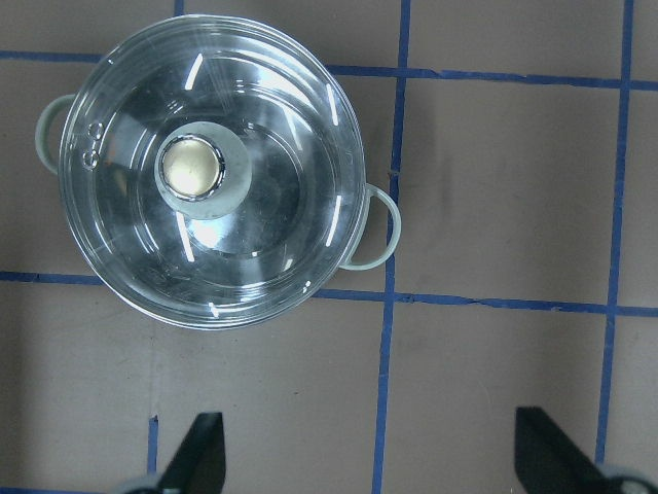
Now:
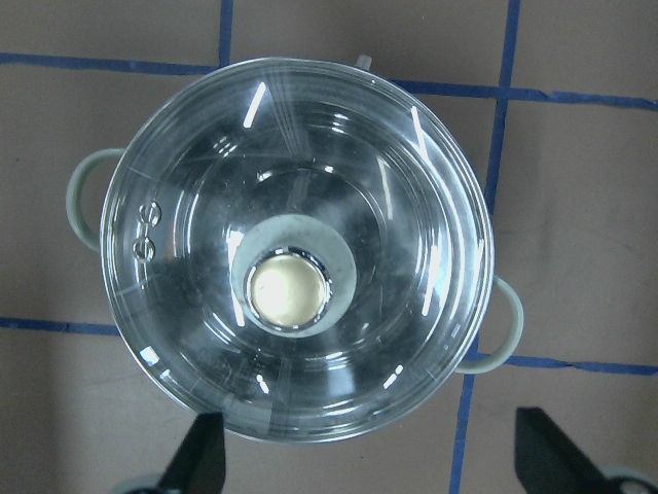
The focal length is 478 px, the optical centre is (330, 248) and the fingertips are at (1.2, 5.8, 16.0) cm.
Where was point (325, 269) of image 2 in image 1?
[222, 156]
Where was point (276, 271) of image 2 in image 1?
[182, 152]
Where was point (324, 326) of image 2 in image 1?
[226, 206]
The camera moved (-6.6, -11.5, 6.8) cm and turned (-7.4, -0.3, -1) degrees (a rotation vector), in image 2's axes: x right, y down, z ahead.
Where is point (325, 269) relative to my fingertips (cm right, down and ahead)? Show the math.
Same point in image 1: (222, 156)
Lens distortion: small
Corrected for the turn = (222, 156) rotated by (7.4, 0.3, 1) degrees = (223, 88)
Shift in y = 88 - 269 = -181 px
Pixels from centre = 88 - 248 = -160 px
Depth = (focal length * move down - pixels from centre * move ahead) / shift = (478 * (-11.5) - (-160) * 6.8) / (-181) = (-5497 - (-1088)) / (-181) = -4409 / (-181) = 24.4 cm
Right of the camera = (x - centre x) * depth / focal length = (325 - 330) * 24.4 / 478 = -0.3 cm
Down from the camera = (y - centre y) * depth / focal length = (269 - 248) * 24.4 / 478 = 1.1 cm
Offset = (right, down, depth) - fingertips = (-0.3, 1.1, 24.4) - (1.2, 5.8, 16.0) = (-1.5, -4.7, 8.4) cm
Would the fingertips close on that exact spot? no
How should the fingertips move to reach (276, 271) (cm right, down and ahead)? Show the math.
Same point in image 1: (182, 152)
Lens distortion: small
Corrected for the turn = (182, 152) rotated by (7.4, 0.3, 1) degrees = (182, 83)
Shift in y = 83 - 271 = -188 px
Pixels from centre = 83 - 248 = -165 px
Depth = (focal length * move down - pixels from centre * move ahead) / shift = (478 * (-11.5) - (-165) * 6.8) / (-188) = (-5497 - (-1122)) / (-188) = -4375 / (-188) = 23.3 cm
Right of the camera = (x - centre x) * depth / focal length = (276 - 330) * 23.3 / 478 = -2.6 cm
Down from the camera = (y - centre y) * depth / focal length = (271 - 248) * 23.3 / 478 = 1.1 cm
Offset = (right, down, depth) - fingertips = (-2.6, 1.1, 23.3) - (1.2, 5.8, 16.0) = (-3.8, -4.7, 7.3) cm
Would the fingertips close on that exact spot? no
